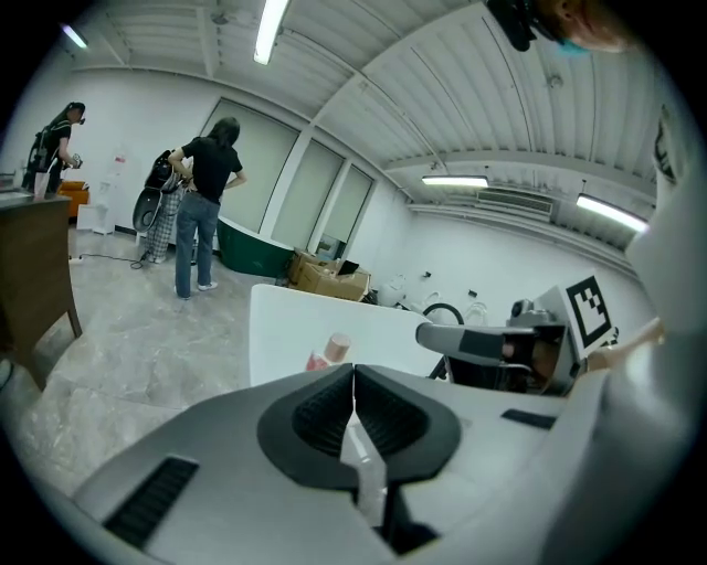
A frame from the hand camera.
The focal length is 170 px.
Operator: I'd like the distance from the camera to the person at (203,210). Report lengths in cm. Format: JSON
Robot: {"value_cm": 100.1}
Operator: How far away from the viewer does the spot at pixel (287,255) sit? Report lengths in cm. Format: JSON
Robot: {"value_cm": 260.9}
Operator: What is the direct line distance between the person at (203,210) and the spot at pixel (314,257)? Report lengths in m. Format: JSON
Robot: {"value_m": 1.745}
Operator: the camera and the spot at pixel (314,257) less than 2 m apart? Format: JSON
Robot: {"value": false}
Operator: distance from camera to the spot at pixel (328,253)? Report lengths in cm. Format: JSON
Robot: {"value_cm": 371.3}
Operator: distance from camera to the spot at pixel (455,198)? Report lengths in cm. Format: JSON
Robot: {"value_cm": 312.9}
